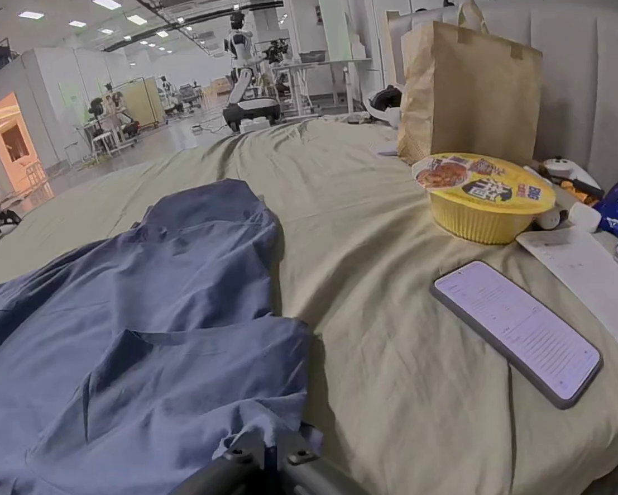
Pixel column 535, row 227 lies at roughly 35.1cm from the camera.
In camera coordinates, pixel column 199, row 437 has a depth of 16.5cm.
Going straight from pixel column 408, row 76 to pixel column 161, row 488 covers 59.0cm.
